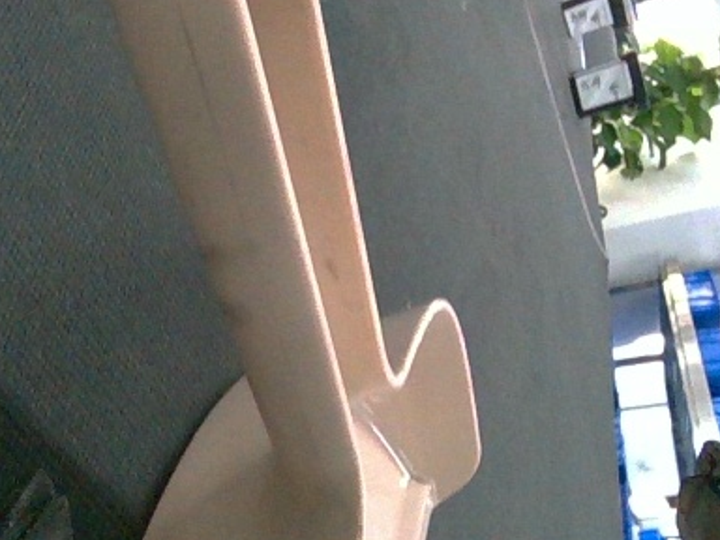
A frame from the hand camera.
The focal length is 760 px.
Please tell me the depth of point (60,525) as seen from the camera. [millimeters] ~99 mm
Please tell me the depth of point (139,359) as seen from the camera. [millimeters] ~182 mm
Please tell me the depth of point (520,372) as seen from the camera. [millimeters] ~583 mm
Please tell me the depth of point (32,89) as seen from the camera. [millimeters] ~166 mm
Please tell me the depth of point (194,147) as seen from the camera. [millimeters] ~91 mm
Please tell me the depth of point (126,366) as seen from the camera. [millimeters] ~177 mm
